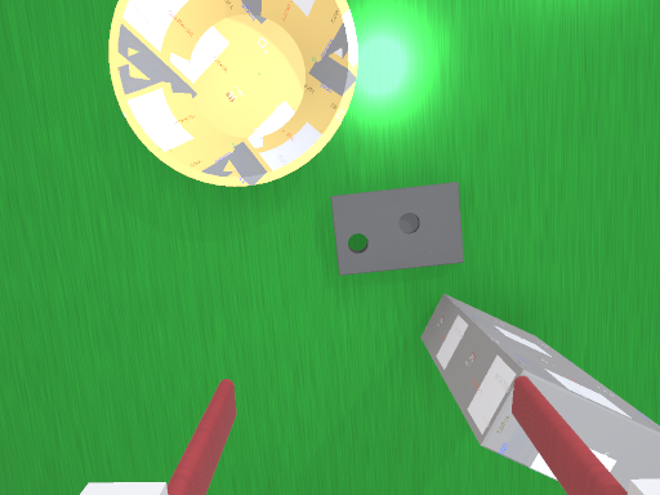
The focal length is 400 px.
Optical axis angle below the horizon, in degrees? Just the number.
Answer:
82
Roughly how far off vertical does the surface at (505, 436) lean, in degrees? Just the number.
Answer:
90
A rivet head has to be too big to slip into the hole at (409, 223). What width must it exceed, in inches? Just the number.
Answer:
0.5
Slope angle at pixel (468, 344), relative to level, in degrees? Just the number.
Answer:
90
